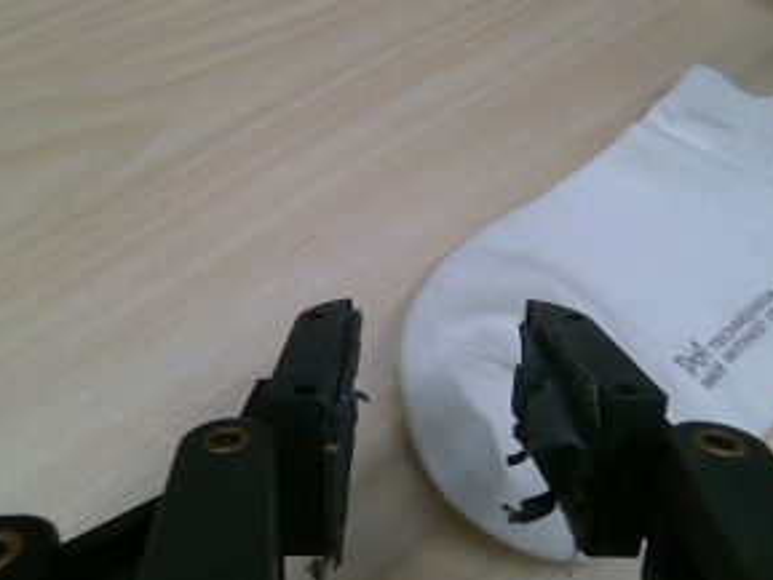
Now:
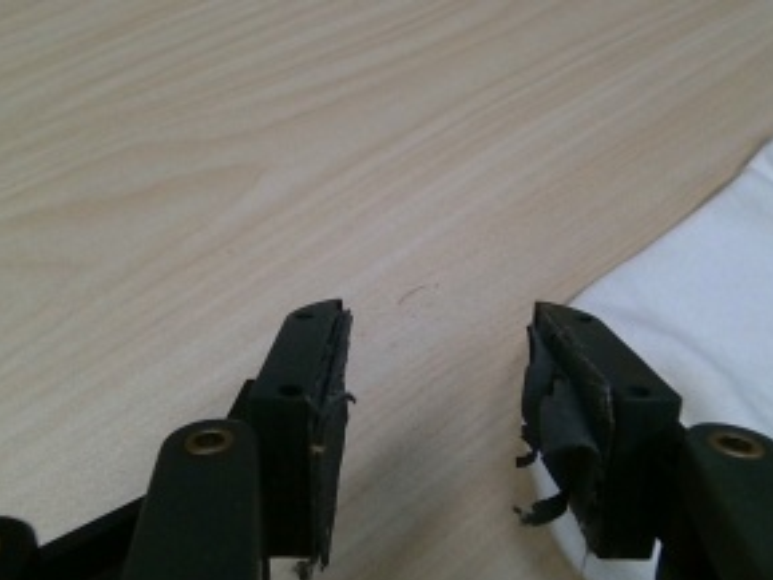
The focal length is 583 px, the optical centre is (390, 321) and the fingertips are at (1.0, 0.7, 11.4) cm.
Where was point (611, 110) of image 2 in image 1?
[514, 66]
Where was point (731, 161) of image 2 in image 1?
[627, 114]
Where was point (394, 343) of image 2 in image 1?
[284, 290]
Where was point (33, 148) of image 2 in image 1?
out of view
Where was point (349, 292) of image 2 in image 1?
[239, 241]
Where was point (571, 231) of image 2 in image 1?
[466, 180]
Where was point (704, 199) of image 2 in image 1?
[599, 149]
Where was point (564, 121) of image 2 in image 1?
[468, 77]
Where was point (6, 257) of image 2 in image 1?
out of view
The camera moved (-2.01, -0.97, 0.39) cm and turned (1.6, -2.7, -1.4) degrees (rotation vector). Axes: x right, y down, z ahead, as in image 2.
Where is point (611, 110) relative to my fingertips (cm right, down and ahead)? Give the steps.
Match in image 1: (514, 66)
Lens distortion: small
Without the rotation = (514, 66) rotated by (-1.6, 2.7, 1.4) degrees = (547, 86)
Parallax in x = 547 - 611 = -64 px
Pixels from centre = 547 - 390 = 157 px
Depth = (focal length * move right - pixels from centre * move ahead) / parallax = (583 * (-2.01) - 157 * 0.39) / (-64) = (-1171.83 - 61.23) / (-64) = -1233.06 / (-64) = 19.3 cm
Right of the camera = (x - centre x) * depth / focal length = (611 - 390) * 19.3 / 583 = 7.3 cm
Down from the camera = (y - centre y) * depth / focal length = (110 - 321) * 19.3 / 583 = -7.0 cm
From the fingertips = (right, down, depth) - fingertips = (7.3, -7.0, 19.3) - (1.0, 0.7, 11.4) = (6.3, -7.7, 7.9) cm
If I closed now, would that point be between the fingertips? no
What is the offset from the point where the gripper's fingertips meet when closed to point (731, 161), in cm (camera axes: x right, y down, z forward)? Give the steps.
Match in image 1: (627, 114)
Lens distortion: small
Without the rotation = (627, 114) rotated by (-1.6, 2.7, 1.4) degrees = (662, 134)
Parallax in x = 662 - 731 = -69 px
Pixels from centre = 662 - 390 = 272 px
Depth = (focal length * move right - pixels from centre * move ahead) / parallax = (583 * (-2.01) - 272 * 0.39) / (-69) = (-1171.83 - 106.08) / (-69) = -1277.91 / (-69) = 18.5 cm
Right of the camera ~ 10.9 cm
Down from the camera ~ -5.2 cm
From the fingertips = (right, down, depth) - fingertips = (10.9, -5.2, 18.5) - (1.0, 0.7, 11.4) = (9.9, -5.9, 7.1) cm
If I closed now, would that point be between the fingertips? no
